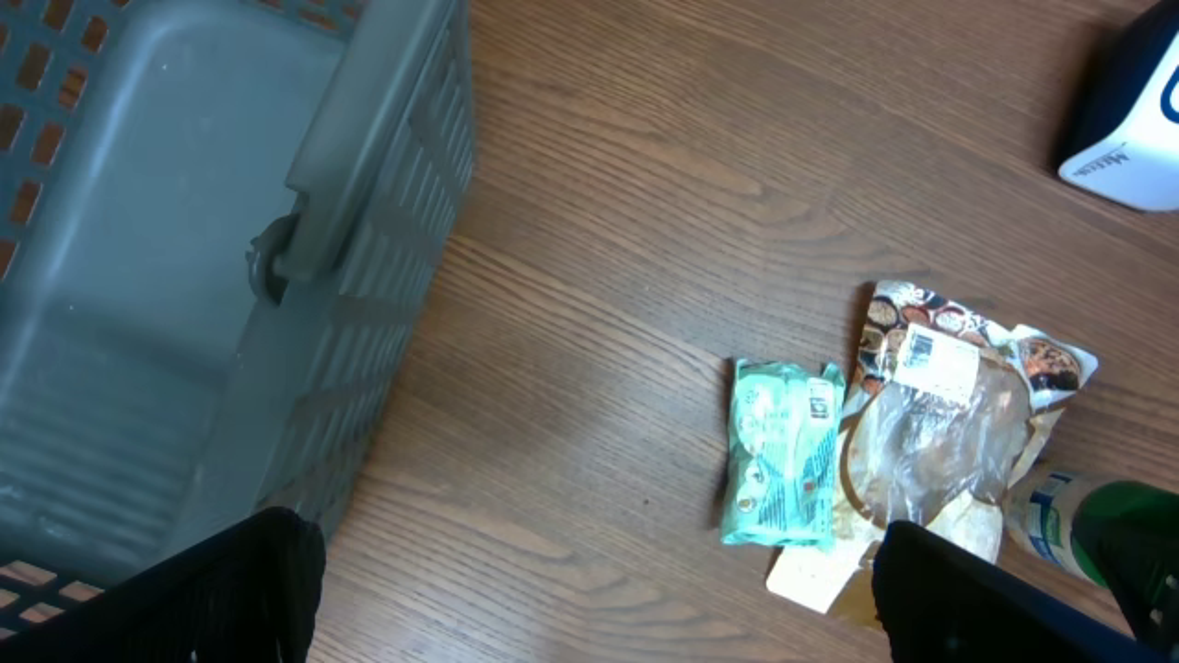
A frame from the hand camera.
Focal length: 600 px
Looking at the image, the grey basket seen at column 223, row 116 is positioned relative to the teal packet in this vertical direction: up.
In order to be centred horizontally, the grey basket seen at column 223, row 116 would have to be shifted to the right.
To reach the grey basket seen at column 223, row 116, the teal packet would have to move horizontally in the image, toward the left.
